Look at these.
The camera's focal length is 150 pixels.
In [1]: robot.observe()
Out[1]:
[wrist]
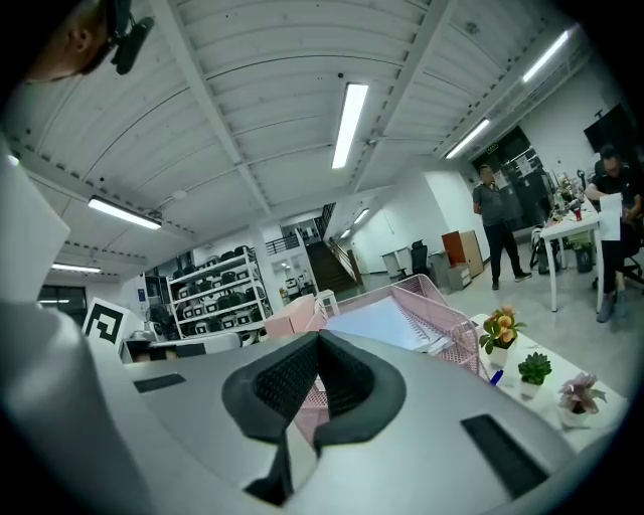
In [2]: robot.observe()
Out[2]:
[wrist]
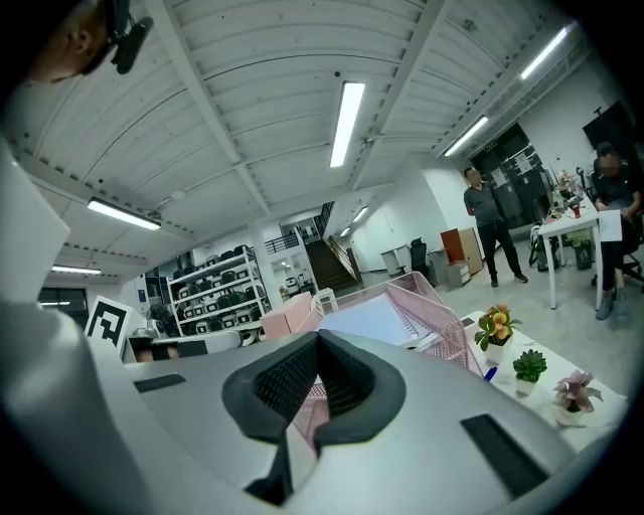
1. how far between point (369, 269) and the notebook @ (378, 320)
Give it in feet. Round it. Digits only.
20
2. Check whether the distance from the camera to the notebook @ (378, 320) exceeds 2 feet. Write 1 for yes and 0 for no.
0
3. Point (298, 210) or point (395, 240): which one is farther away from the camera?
point (395, 240)
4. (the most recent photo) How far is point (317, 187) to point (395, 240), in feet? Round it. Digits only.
9
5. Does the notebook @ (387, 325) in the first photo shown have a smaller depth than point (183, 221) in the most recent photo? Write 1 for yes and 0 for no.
1
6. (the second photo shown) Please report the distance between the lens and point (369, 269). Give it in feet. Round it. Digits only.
20
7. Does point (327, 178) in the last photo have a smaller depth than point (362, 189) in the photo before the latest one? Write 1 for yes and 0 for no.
1
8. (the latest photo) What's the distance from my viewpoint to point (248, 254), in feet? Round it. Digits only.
9
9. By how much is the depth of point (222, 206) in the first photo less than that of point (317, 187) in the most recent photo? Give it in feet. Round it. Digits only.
2
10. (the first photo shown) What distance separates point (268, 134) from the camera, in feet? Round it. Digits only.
5
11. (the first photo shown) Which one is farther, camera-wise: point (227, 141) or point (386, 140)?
point (386, 140)
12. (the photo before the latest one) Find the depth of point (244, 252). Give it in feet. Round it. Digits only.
9
